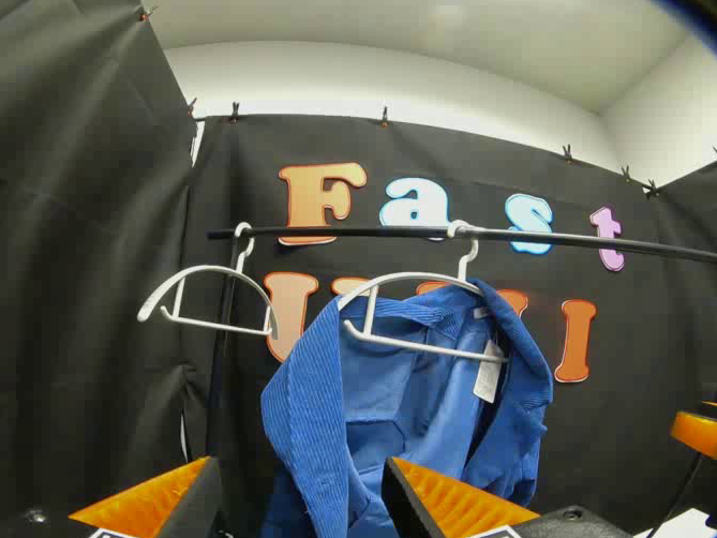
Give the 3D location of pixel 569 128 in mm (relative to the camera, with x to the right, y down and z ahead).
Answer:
(1341, -1017, 1662)

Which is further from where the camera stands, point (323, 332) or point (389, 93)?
point (389, 93)

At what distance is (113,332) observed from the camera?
1.941ft

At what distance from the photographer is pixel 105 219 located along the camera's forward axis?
22.47 inches

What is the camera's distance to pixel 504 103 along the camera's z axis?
5.512 ft

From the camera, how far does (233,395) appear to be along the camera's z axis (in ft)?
2.914

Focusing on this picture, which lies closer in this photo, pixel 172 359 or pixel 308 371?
pixel 308 371

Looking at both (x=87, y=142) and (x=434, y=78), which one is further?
(x=434, y=78)

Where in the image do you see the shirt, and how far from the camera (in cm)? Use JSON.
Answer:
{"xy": [372, 447], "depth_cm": 35.6}

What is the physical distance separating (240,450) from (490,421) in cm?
79.2

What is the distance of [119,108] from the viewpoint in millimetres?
548

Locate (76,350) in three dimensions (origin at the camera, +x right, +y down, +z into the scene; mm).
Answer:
(-520, 162, 461)

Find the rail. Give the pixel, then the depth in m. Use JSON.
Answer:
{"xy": [479, 235], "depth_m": 0.437}

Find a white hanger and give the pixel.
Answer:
(426,346)

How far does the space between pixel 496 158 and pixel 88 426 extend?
1.486 m

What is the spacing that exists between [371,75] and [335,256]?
1.405m

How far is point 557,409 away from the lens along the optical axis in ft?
2.684

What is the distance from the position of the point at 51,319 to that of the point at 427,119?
1370 millimetres

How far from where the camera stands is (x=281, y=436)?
0.758ft

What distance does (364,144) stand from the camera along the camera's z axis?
1117 millimetres
